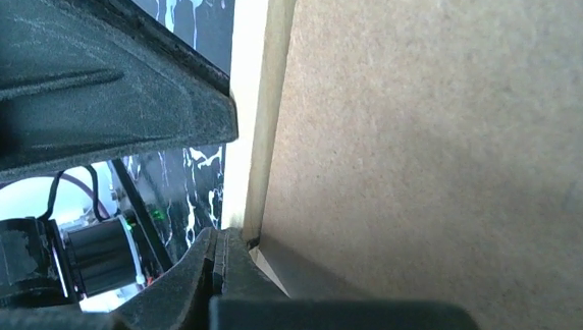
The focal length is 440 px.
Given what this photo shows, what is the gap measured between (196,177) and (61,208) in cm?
25.2

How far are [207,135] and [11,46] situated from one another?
2.28 inches

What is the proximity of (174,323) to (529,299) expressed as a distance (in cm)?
5.6

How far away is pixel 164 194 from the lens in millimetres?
288

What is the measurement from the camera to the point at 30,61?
114 mm

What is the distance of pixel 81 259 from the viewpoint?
0.342m

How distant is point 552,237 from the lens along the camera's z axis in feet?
0.223

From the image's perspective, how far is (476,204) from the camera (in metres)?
0.077

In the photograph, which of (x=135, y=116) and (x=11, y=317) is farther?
(x=135, y=116)

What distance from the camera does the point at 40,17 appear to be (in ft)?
0.357

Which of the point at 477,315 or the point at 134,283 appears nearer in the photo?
the point at 477,315

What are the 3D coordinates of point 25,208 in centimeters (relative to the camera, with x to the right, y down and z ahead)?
(-24.4, 3.9, 37.8)

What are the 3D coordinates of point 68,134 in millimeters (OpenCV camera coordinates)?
(-66, -9, 125)

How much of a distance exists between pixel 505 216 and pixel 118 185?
0.395 metres

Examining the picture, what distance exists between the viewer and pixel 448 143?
3.11 inches

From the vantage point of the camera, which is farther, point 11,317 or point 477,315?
point 477,315

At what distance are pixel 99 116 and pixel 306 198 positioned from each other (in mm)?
64

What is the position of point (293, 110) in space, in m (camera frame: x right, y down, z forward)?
(0.000, -0.014, 0.117)

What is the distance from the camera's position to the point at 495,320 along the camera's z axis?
0.079 m

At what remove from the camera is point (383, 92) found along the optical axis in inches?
3.50

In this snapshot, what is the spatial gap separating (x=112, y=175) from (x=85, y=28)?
358 mm

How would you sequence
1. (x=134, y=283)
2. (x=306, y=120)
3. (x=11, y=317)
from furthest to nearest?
1. (x=134, y=283)
2. (x=306, y=120)
3. (x=11, y=317)

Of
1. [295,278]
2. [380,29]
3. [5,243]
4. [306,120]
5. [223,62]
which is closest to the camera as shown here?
[380,29]
